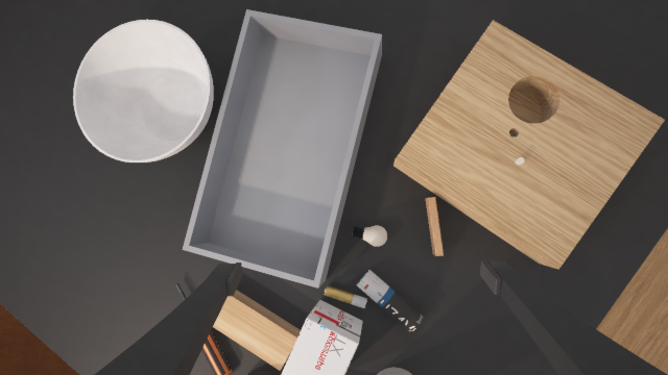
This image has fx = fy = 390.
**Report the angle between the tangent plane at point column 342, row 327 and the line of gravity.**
0°

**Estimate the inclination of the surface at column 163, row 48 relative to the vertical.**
31°

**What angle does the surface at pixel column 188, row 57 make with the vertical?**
32°

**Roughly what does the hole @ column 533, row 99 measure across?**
4 centimeters

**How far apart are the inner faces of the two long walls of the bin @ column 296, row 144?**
13 centimeters

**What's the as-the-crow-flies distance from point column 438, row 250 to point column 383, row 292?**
7 centimeters

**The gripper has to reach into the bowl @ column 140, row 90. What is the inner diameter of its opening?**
14 centimeters

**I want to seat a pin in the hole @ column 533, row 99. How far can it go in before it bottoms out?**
4 centimeters

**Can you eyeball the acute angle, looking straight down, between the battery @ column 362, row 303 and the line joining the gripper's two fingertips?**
17°

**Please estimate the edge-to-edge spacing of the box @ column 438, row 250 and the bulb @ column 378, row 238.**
4 centimeters

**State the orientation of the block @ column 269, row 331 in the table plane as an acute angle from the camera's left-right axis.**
30°

